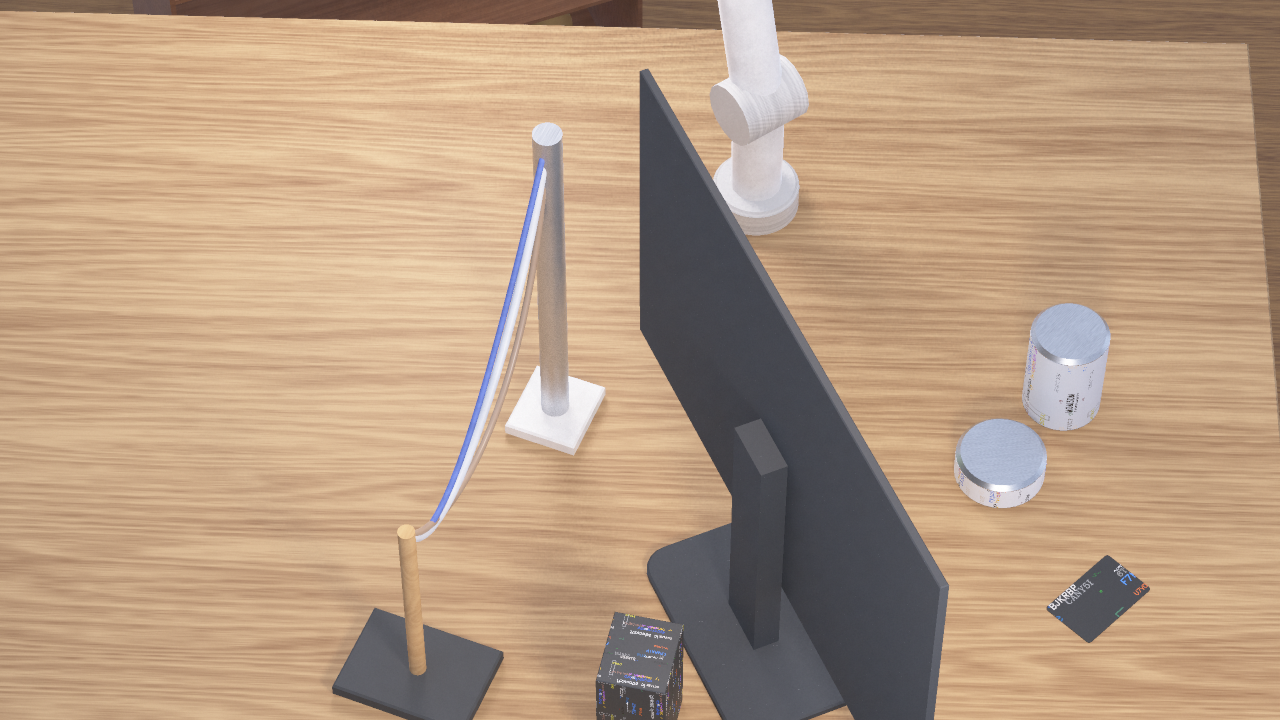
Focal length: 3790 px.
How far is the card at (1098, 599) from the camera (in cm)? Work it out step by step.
True span ≈ 5.2 cm
Edges: (1080, 578), (1116, 619)
Span in the image = √((1116 - 1080)² + (619 - 578)²) = 55 px
Distance from the camera = focal length · true span / span in the image = 3790 · 5.2 / 55 = 358.3 cm
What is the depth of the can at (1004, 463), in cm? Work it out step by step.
True span ≈ 8.4 cm
Edges: (955, 456), (1045, 469)
Span in the image = √((1045 - 955)² + (469 - 456)²) = 91 px
Distance from the camera = focal length · true span / span in the image = 3790 · 8.4 / 91 = 349.8 cm
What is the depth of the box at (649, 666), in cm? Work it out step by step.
True span ≈ 7.3 cm
Edges: (600, 665), (682, 667)
Span in the image = √((682 - 600)² + (667 - 665)²) = 82 px
Distance from the camera = focal length · true span / span in the image = 3790 · 7.3 / 82 = 337.4 cm
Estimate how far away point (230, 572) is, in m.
3.49
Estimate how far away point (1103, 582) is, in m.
3.48
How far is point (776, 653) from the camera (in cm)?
342.6
